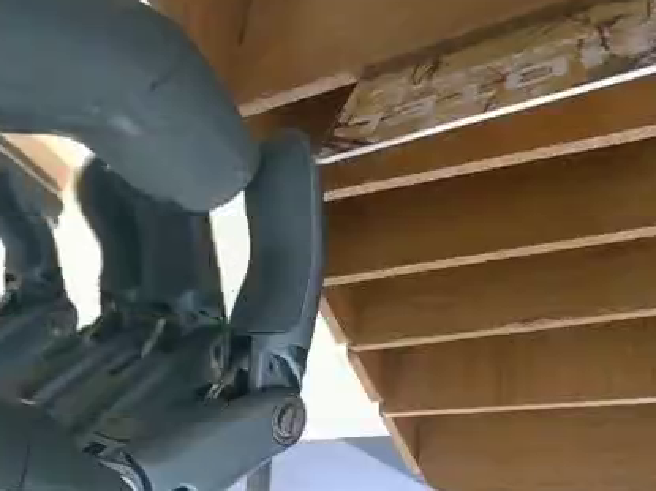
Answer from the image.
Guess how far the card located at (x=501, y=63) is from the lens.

12.0 centimetres.

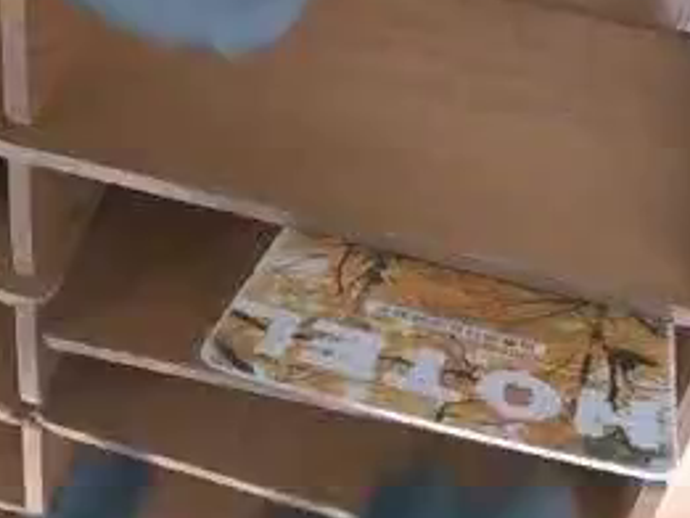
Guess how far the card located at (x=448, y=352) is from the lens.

14.0 centimetres.

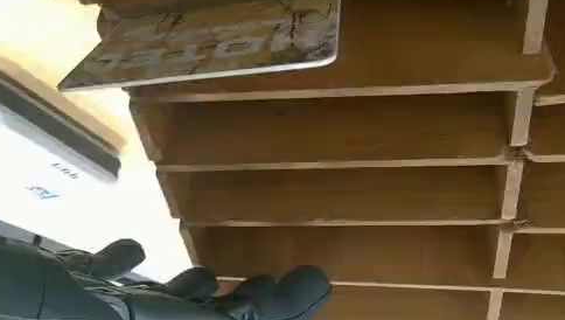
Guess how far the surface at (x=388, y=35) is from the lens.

12.7 centimetres.

